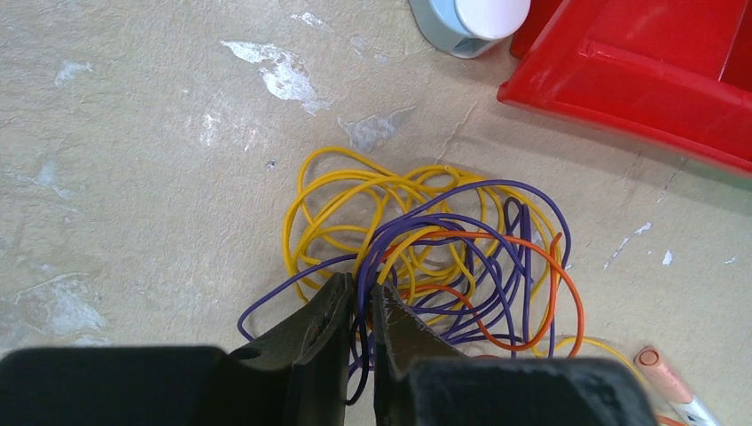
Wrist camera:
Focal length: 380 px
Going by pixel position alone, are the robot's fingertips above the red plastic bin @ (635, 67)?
no
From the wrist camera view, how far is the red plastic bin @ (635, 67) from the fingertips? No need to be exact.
0.12 metres
